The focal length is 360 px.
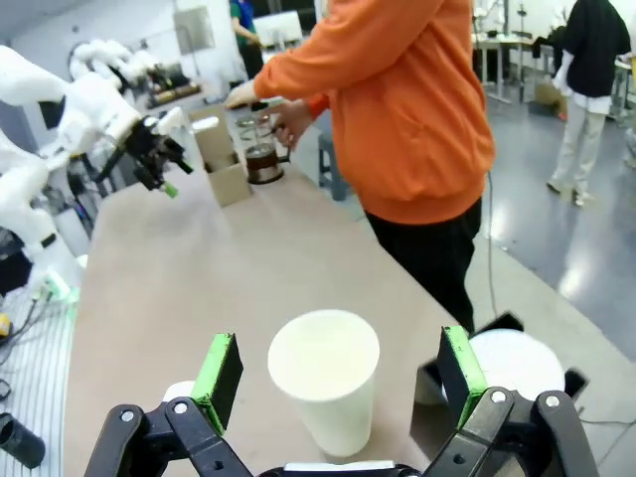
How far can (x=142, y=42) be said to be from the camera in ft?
16.683

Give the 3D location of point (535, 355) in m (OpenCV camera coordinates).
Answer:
(0.171, 0.085, 0.241)

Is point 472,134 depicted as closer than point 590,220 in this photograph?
Yes

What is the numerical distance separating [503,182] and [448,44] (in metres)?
2.379

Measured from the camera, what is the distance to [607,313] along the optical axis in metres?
1.389

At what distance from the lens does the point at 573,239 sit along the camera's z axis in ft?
6.160

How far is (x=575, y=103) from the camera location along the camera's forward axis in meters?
1.822

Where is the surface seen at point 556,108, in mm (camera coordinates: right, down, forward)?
(2978, -1737, 3597)

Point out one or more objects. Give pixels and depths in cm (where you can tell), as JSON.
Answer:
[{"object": "carrier", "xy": [224, 159]}, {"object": "white paper cup", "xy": [324, 378], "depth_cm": 26.1}, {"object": "white lid", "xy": [517, 362], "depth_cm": 24.4}, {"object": "pot", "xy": [260, 159], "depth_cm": 88.5}]

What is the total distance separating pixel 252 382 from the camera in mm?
450

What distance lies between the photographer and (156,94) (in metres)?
2.196

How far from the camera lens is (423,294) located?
1.726ft

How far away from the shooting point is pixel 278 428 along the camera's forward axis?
0.391 metres

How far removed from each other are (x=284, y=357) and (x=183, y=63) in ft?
22.234

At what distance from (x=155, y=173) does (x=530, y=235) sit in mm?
2092

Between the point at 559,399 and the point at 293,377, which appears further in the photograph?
the point at 293,377

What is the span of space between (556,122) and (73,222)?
4923mm

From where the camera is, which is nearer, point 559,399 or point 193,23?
point 559,399
